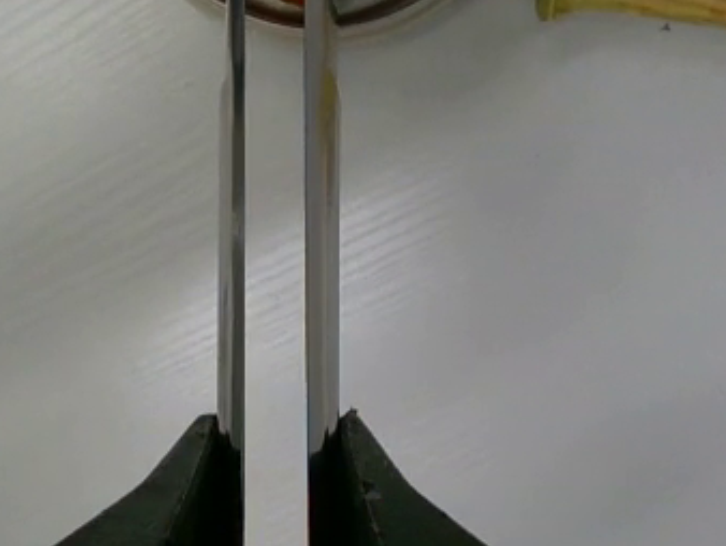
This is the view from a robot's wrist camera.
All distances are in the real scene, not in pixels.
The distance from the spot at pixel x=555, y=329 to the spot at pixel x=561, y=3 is 11.7 centimetres.
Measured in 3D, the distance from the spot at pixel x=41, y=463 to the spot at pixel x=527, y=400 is 19.0 centimetres.
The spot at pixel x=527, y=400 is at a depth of 32.5 centimetres.
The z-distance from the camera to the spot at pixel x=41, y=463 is 31.8 centimetres.
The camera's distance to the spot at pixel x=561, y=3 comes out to 25.9 centimetres.
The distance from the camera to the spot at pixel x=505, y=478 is 33.3 centimetres.
